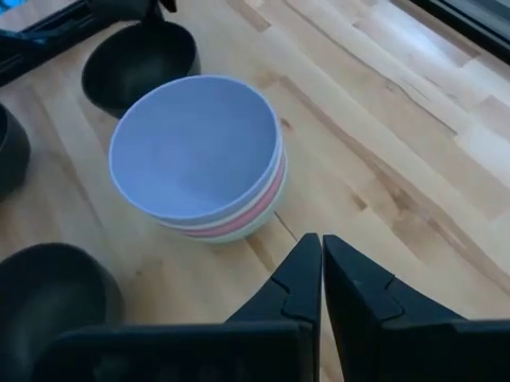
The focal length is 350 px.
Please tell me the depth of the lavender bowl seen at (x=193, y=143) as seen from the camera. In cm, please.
36.9cm
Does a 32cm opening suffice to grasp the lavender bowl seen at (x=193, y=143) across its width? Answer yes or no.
yes
